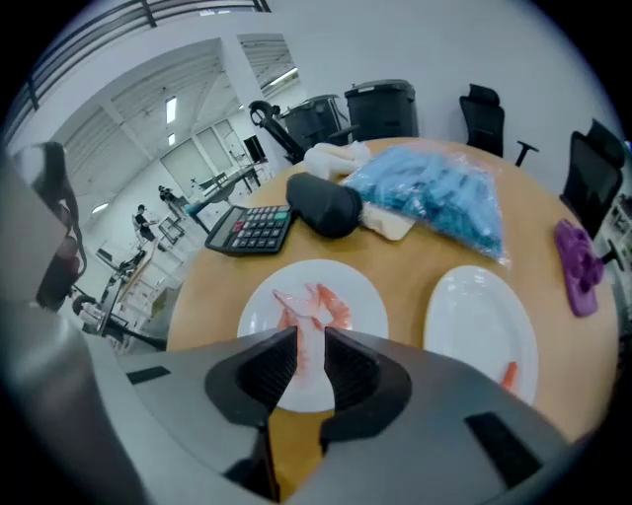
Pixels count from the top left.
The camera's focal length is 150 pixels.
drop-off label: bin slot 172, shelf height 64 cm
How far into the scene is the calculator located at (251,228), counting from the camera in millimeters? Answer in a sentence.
Judging by eye, the calculator located at (251,228) is 247 millimetres from the camera.
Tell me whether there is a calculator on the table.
Yes, there is a calculator on the table.
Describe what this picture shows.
A gripper reaches over a round wooden table holding two white plates with reddish pieces on them, a calculator, a dark case, a plastic bag of blue items and a purple object, with an office in the background.
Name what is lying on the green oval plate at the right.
The plate is white; a reddish-orange piece is on it.
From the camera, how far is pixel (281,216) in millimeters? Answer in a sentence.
The camera is separated from pixel (281,216) by 254 millimetres.
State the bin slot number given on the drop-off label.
The bin slot number is 172.
